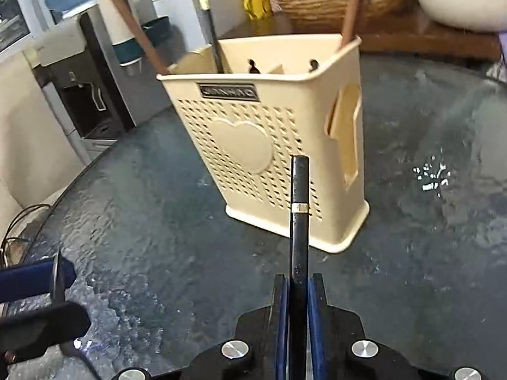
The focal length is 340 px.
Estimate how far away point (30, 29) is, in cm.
77.5
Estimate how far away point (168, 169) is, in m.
0.427
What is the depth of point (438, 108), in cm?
40.6
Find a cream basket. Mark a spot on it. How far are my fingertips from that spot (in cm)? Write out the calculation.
Where the fingertips would meet: at (298, 289), depth: about 12.9 cm
Cream basket: at (246, 124), depth: about 21.8 cm
Ahead = object depth - fingertip depth = 21.8 - 12.9 = 8.9 cm
Right of the fingertips: about -3.4 cm
Down from the fingertips: about -8.4 cm
Distance = sqrt(ahead^2 + right^2 + down^2) = sqrt(8.9^2 + (-3.4)^2 + (-8.4)^2) = 12.7 cm
